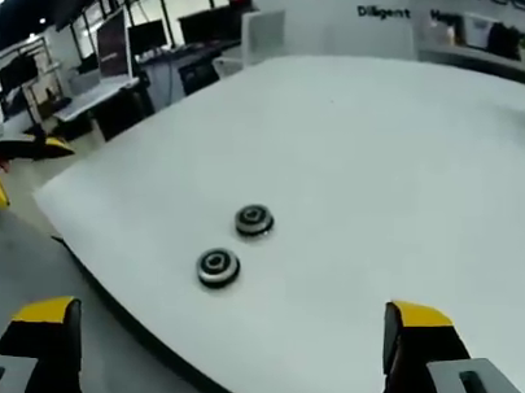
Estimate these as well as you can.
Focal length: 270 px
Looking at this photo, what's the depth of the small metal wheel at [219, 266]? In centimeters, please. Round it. 25 centimeters
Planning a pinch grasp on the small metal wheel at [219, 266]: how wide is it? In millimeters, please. 42 millimeters
